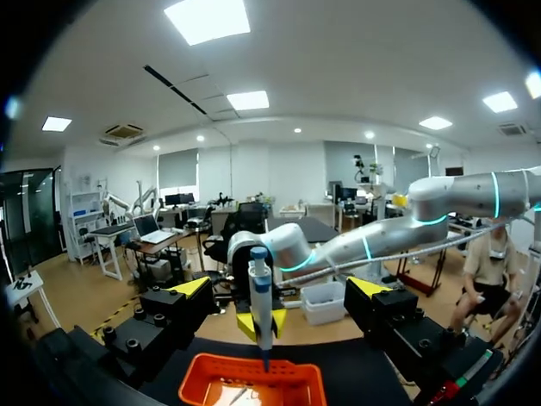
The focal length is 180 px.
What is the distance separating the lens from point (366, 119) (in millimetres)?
3124

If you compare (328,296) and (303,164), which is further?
(303,164)

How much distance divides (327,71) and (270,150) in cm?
337.4

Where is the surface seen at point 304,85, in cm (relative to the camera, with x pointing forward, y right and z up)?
(211.8, 44.8, 162.4)

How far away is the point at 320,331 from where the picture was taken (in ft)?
4.137

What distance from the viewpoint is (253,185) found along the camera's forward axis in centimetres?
498.7

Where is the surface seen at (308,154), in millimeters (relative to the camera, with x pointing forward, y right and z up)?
(4970, 1071, 1370)

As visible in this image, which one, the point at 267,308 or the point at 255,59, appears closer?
the point at 267,308

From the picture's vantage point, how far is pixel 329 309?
1.298 meters

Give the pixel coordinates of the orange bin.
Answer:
(255, 390)

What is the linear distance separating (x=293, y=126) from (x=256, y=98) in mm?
1443

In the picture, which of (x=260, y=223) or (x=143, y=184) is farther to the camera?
(x=143, y=184)

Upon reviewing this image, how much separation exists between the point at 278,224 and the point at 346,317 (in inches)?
52.88

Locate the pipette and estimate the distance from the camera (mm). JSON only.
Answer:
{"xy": [260, 298], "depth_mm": 180}

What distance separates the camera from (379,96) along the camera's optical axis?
6.871 feet

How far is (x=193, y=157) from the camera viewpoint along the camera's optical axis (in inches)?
204.46

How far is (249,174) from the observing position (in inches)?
195.83

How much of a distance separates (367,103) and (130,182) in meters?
5.985

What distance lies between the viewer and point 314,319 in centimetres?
131.0
